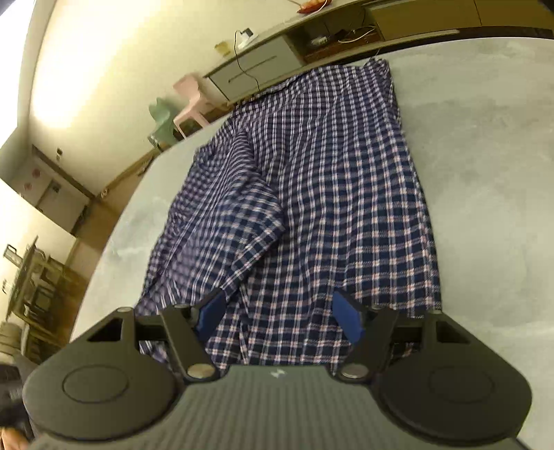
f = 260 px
depth at the long low cabinet at pixel (346, 31):
111.6cm
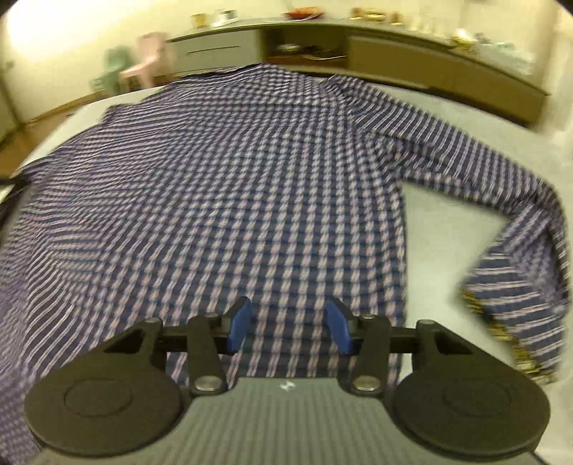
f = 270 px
depth at the long low cabinet at pixel (411, 60):
102.0cm
